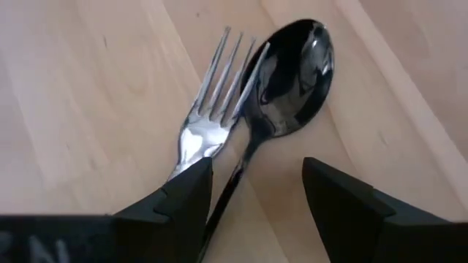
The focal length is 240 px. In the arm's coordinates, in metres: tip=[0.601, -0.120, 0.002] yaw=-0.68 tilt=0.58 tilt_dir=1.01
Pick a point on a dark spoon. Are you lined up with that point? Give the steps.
Dark spoon: pixel (292, 66)
Spot straight below the gripper: (256, 170)
Error right in the image ≈ 0.018 m
Error up in the image ≈ 0.045 m
Image right, in the arm's axes = (cos(yaw), sin(yaw)) = (cos(-0.68), sin(-0.68)) = (0.778, -0.629)
Image up, in the arm's axes = (-sin(yaw), cos(yaw)) = (0.629, 0.778)
Move = error right × image right + error up × image up = 0.018 × (0.778, -0.629) + 0.045 × (0.629, 0.778) = (0.042, 0.024) m
Goal = tip + move = (0.601, -0.120) + (0.042, 0.024) = (0.643, -0.096) m
Distance to move = √(0.042² + 0.024²) = 0.048 m
Lined up (within 0.02 m)? 0.048 ≥ 0.02, so no
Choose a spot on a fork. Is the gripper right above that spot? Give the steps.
Fork: pixel (210, 103)
Spot straight below the gripper: (256, 170)
Error right in the image ≈ -0.021 m
Error up in the image ≈ 0.033 m
Image right, in the arm's axes = (cos(yaw), sin(yaw)) = (cos(-0.68), sin(-0.68)) = (0.778, -0.629)
Image up, in the arm's axes = (-sin(yaw), cos(yaw)) = (0.629, 0.778)
Move = error right × image right + error up × image up = -0.021 × (0.778, -0.629) + 0.033 × (0.629, 0.778) = (0.004, 0.039) m
Goal = tip + move = (0.601, -0.120) + (0.004, 0.039) = (0.605, -0.081) m
Distance to move = √(0.004² + 0.039²) = 0.039 m
Lined up (within 0.02 m)? 0.039 ≥ 0.02, so no
